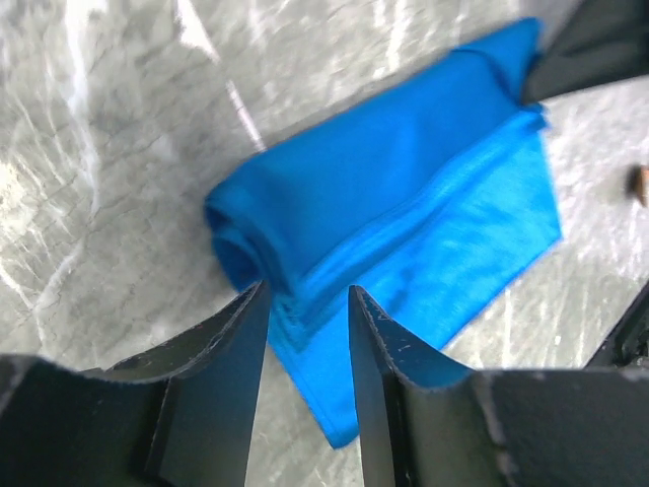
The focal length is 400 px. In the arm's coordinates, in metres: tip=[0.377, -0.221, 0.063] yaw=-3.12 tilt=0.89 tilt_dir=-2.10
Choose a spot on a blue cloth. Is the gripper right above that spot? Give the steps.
Blue cloth: pixel (416, 198)
Where the gripper would land: (273, 277)
Offset right in the image: about 0.093 m
Offset up in the image: about 0.033 m
Image right, in the arm's axes = (cos(yaw), sin(yaw)) = (cos(-3.12), sin(-3.12)) = (-1.000, -0.022)
Image up, in the arm's axes = (-sin(yaw), cos(yaw)) = (0.022, -1.000)
Move = offset right * image right + offset up * image up = 0.093 * (-1.000, -0.022) + 0.033 * (0.022, -1.000) = (-0.092, -0.035) m
New position = tip + move = (0.377, -0.221) + (-0.092, -0.035) = (0.285, -0.256) m
Distance to move = sqrt((-0.092)^2 + (-0.035)^2) = 0.098 m
Lined up (within 0.02 m)? 0.098 >= 0.02, so no
